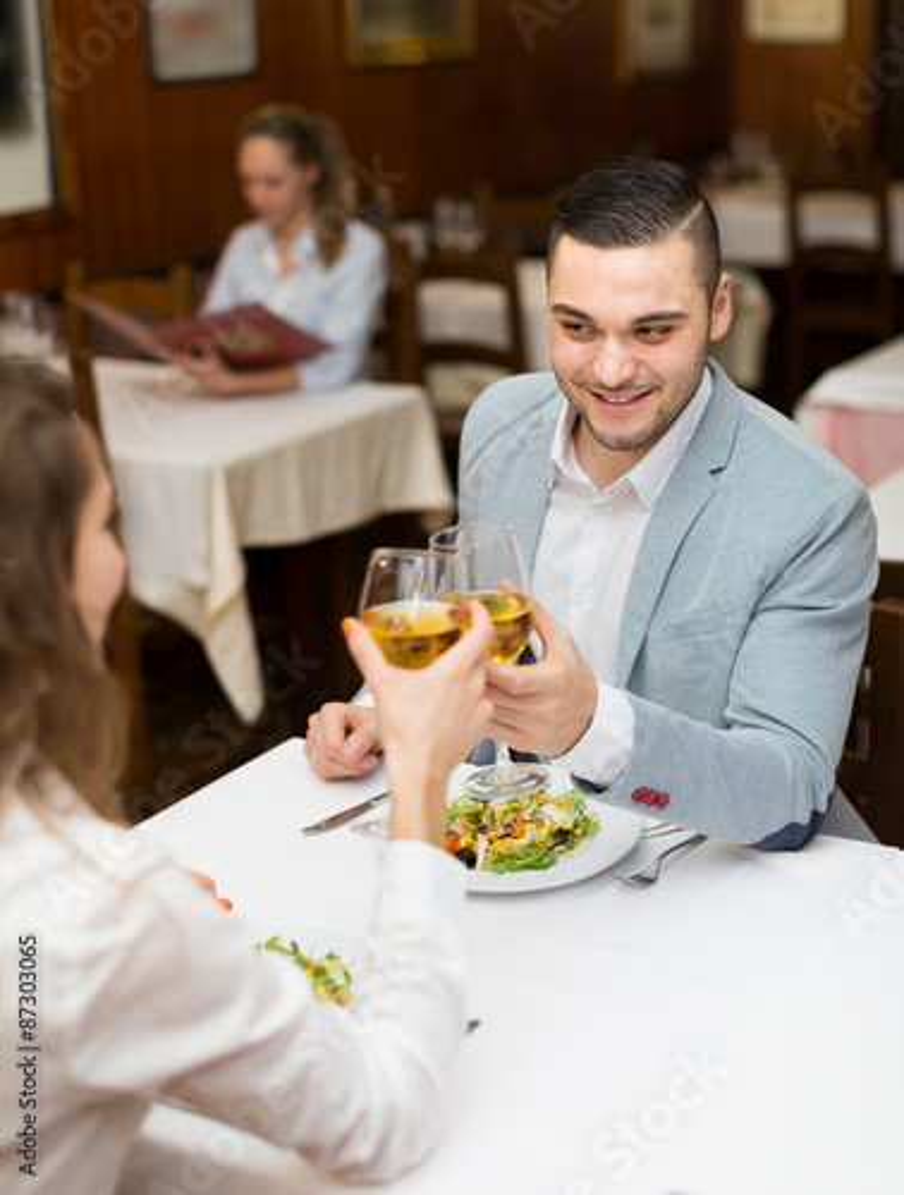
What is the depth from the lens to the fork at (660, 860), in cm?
143.6
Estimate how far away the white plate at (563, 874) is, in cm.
145.0
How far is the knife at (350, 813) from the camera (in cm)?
156.9
